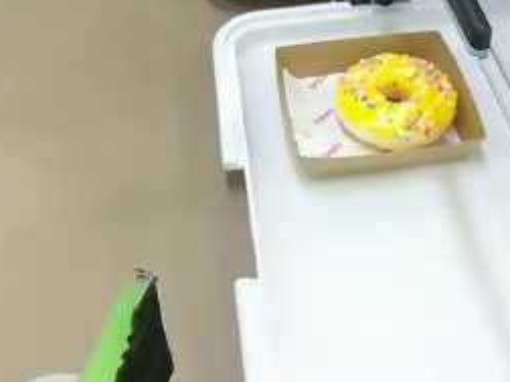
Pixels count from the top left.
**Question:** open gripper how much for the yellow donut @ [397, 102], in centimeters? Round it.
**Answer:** Approximately 9 cm.

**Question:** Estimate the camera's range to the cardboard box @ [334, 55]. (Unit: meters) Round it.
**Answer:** The cardboard box @ [334, 55] sits about 0.62 m away.

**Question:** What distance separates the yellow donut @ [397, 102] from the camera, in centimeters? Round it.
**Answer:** That's 57 cm.

